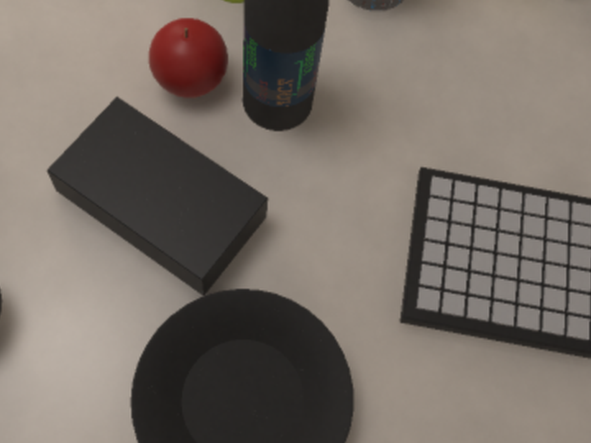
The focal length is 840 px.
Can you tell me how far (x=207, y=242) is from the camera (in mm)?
616

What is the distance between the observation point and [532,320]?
632 mm

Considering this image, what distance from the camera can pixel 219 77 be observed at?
678mm

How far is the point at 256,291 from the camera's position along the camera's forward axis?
0.62 meters

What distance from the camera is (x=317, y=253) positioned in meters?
0.66

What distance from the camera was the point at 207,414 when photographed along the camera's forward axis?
60.3 centimetres

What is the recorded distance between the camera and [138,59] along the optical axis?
2.353 feet

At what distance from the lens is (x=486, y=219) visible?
662 millimetres
